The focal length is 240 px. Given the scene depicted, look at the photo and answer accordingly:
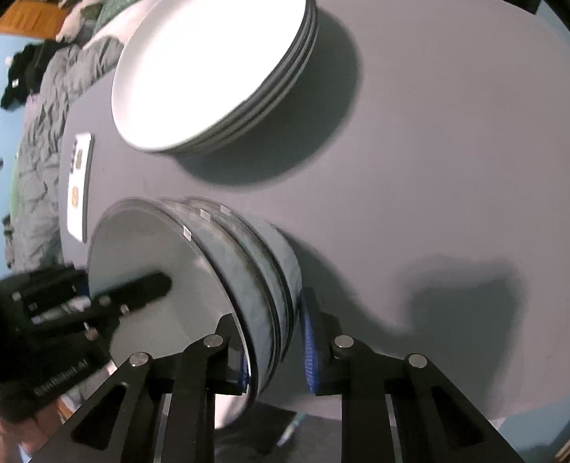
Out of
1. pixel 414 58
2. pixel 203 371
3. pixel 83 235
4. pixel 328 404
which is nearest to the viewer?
pixel 203 371

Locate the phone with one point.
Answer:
[78,187]

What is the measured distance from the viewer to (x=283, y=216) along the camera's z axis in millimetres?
158

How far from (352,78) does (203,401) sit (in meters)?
0.175

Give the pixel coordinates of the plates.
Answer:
(209, 56)

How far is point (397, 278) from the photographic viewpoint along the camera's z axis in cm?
13.7

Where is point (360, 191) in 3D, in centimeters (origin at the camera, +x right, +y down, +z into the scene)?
(4.5, -2.4, 13.9)

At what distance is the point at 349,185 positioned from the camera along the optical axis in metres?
0.141

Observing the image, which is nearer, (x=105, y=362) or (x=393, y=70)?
(x=105, y=362)

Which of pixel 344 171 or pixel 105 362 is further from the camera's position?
pixel 344 171

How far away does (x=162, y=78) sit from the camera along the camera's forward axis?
0.514ft

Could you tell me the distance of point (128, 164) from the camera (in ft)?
0.685

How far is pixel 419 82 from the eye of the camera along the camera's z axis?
115 mm

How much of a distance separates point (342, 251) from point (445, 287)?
0.072 meters

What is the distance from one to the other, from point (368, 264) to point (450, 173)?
76 millimetres

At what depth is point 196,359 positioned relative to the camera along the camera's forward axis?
0.066 meters

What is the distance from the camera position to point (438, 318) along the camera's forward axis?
12.9cm

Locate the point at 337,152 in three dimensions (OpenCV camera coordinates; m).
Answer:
(0.032, -0.048, 0.141)

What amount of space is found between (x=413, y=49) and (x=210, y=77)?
5.64 inches
